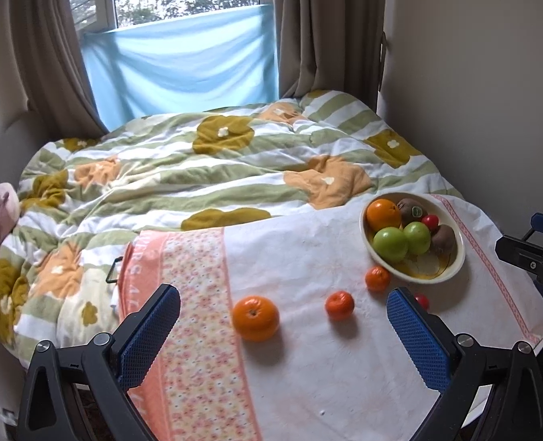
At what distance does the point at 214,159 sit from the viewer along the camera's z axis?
868 millimetres

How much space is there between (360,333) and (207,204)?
584 mm

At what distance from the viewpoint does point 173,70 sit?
116.5cm

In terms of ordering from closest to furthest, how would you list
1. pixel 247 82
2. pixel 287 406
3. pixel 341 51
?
pixel 287 406 → pixel 341 51 → pixel 247 82

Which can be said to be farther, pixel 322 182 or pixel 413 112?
pixel 413 112

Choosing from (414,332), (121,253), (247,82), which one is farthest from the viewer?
(247,82)

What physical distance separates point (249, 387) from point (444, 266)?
1.147 feet

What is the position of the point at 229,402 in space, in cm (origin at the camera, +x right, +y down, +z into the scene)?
(-5.3, 21.7, 23.3)

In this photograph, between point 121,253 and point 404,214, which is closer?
point 404,214

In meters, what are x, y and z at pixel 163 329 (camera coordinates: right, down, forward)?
(-0.046, 0.046, 0.091)

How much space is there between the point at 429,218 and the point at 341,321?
0.225 metres

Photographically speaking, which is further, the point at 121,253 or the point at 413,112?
the point at 413,112

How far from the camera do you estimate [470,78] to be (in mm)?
619

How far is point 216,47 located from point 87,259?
1252 mm

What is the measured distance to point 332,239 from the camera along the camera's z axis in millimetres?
396

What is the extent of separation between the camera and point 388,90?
118.0cm

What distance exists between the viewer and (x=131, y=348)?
0.066m

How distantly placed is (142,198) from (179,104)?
2.734 ft

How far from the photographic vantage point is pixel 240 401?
235mm

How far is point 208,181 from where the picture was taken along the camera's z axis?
801 millimetres

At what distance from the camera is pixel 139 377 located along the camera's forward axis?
6.7cm

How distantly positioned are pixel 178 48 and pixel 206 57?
17.8 cm

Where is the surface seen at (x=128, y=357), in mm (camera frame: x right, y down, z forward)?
(-49, 46, 63)
